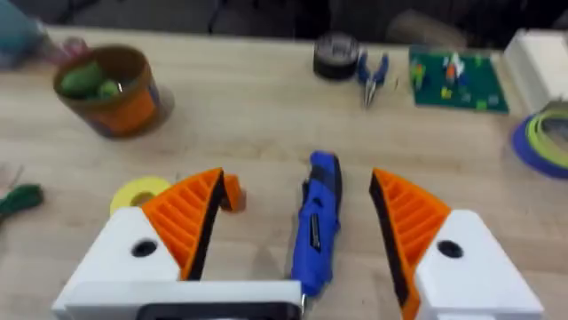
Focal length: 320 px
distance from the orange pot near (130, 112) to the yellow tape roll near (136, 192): 5.0 in
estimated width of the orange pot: 4.7 in
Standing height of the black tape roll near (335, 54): 1.8 in
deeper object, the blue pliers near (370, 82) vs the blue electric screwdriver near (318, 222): the blue pliers
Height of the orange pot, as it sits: 3.9 in
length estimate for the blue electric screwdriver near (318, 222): 7.8 in
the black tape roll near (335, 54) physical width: 3.2 in
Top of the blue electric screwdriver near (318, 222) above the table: 1.8 in
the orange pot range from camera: 19.6 in
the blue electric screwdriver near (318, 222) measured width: 2.1 in
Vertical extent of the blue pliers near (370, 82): 0.8 in
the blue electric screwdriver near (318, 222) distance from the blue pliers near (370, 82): 12.2 in
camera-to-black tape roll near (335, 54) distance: 23.8 in
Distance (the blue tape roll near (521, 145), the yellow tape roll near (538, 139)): 0.9 in
